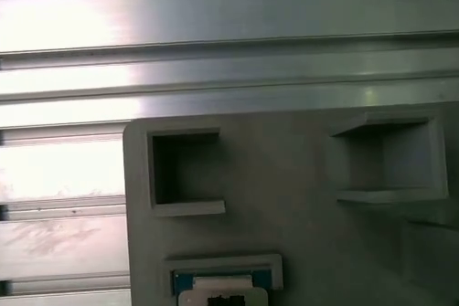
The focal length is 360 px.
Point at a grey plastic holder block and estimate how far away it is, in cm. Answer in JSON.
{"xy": [388, 159], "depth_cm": 18.4}
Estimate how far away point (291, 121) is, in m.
0.189
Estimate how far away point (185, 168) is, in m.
0.187
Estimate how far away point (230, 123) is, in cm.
18.8
